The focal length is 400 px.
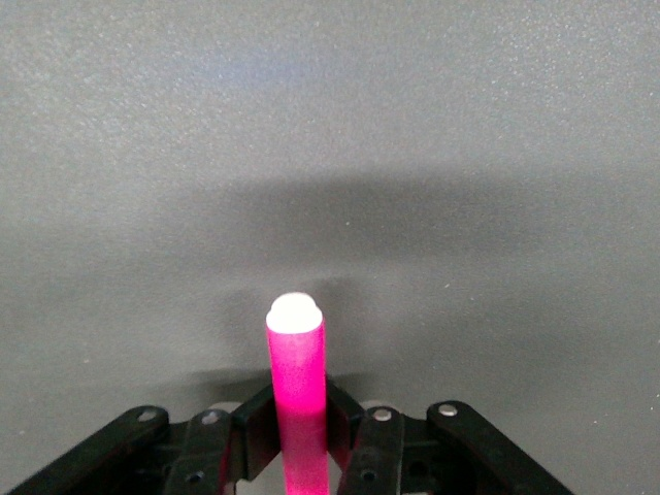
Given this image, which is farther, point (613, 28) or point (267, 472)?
point (613, 28)

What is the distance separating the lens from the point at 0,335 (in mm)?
133

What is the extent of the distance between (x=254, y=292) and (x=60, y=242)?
6.4 centimetres

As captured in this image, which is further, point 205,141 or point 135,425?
point 205,141

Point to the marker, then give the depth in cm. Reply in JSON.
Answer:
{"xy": [297, 397], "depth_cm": 11.3}

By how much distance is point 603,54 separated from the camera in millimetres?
126

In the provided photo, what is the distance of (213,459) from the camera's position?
0.298 ft

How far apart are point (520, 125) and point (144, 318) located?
0.460ft

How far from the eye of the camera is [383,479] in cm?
8.7

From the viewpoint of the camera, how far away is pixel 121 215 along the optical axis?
0.126m

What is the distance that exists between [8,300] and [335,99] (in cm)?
12.5

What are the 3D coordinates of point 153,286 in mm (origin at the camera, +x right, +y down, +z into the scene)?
(-60, 11, 133)

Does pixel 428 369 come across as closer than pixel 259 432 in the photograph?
No

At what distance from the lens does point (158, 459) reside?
10.0cm

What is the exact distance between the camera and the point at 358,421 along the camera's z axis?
0.114 metres

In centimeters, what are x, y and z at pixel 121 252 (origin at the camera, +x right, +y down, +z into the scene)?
(-6.9, 0.0, 12.9)

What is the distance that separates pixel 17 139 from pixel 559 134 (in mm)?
170

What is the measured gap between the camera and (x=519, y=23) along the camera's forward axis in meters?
0.122
